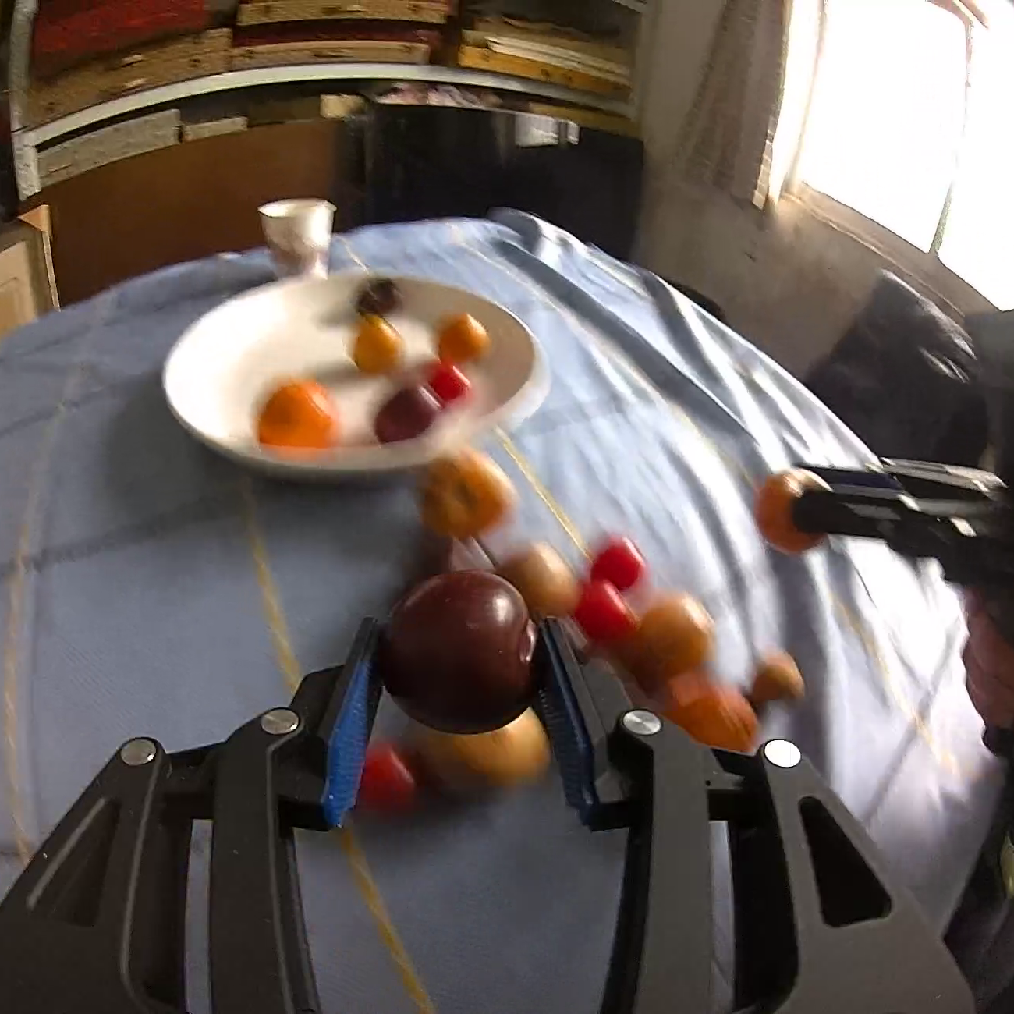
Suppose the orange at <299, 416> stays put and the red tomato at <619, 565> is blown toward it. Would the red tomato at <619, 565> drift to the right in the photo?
No.

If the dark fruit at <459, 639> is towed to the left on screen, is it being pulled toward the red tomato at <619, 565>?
No.

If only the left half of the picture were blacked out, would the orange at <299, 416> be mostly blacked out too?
Yes.

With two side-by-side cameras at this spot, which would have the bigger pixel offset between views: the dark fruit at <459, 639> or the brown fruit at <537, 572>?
The dark fruit.

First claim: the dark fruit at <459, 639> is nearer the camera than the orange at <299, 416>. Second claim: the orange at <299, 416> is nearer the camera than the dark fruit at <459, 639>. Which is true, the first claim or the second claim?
The first claim.

